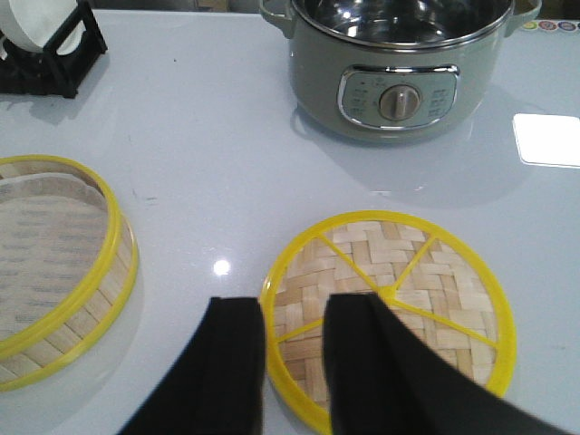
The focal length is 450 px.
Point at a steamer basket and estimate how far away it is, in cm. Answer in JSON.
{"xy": [67, 242], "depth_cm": 43.4}
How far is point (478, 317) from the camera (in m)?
0.379
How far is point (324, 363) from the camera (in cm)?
9.9
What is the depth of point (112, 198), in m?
0.423
